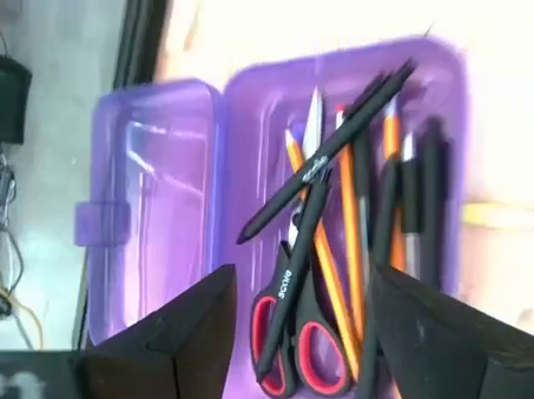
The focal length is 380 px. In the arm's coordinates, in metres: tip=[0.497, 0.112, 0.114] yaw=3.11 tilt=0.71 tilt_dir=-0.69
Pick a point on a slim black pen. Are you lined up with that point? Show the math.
Slim black pen: pixel (388, 201)
Where the gripper would land if lowered vertically: (404, 263)
Gap right in the image ≈ -0.006 m
Gap up in the image ≈ 0.031 m
Image right, in the arm's axes = (cos(yaw), sin(yaw)) = (cos(3.11), sin(3.11)) = (-1.000, 0.032)
Image up, in the arm's axes = (-sin(yaw), cos(yaw)) = (-0.032, -1.000)
Move = gap right * image right + gap up * image up = -0.006 * (-1.000, 0.032) + 0.031 * (-0.032, -1.000) = (0.005, -0.031) m
Target = tip + move = (0.497, 0.112) + (0.005, -0.031) = (0.502, 0.081) m
Distance to move = sqrt(0.005^2 + (-0.031)^2) = 0.031 m
Lined up (within 0.02 m)? 0.031 >= 0.02, so no
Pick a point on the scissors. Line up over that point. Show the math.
Scissors: pixel (296, 370)
Where the gripper would land if lowered vertically: (404, 263)
Gap right in the image ≈ -0.072 m
Gap up in the image ≈ -0.069 m
Image right, in the arm's axes = (cos(yaw), sin(yaw)) = (cos(3.11), sin(3.11)) = (-1.000, 0.032)
Image up, in the arm's axes = (-sin(yaw), cos(yaw)) = (-0.032, -1.000)
Move = gap right * image right + gap up * image up = -0.072 * (-1.000, 0.032) + (-0.069) * (-0.032, -1.000) = (0.074, 0.067) m
Target = tip + move = (0.497, 0.112) + (0.074, 0.067) = (0.571, 0.179) m
Distance to move = sqrt(0.074^2 + 0.067^2) = 0.100 m
Lined up already (within 0.02 m)? 0.100 >= 0.02, so no
